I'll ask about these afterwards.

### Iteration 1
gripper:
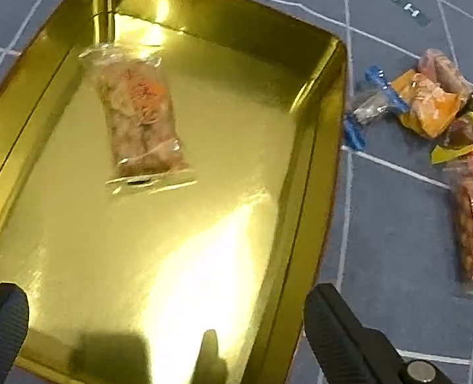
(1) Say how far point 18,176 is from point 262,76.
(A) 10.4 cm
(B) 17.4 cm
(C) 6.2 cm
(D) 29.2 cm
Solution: (B) 17.4 cm
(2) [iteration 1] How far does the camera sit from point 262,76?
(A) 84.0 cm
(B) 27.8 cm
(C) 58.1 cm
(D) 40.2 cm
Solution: (B) 27.8 cm

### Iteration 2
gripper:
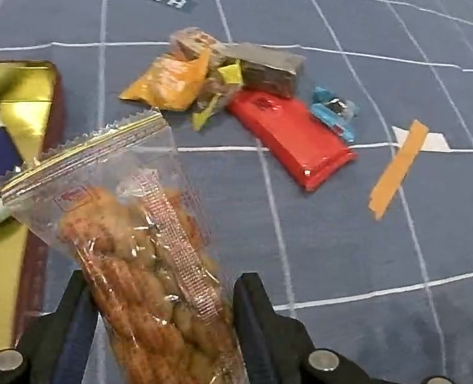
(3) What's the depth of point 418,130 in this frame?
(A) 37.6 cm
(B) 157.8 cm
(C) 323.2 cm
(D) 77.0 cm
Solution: (A) 37.6 cm
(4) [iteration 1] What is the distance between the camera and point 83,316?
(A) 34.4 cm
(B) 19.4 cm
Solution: (B) 19.4 cm
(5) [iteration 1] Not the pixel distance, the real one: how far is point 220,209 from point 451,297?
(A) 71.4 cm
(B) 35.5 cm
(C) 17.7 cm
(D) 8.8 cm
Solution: (C) 17.7 cm
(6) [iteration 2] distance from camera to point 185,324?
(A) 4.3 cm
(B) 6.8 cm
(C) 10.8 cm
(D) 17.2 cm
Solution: (C) 10.8 cm
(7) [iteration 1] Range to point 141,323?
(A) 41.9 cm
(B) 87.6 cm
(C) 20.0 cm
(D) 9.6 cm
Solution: (C) 20.0 cm
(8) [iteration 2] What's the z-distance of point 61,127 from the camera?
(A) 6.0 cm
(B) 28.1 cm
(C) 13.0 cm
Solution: (B) 28.1 cm
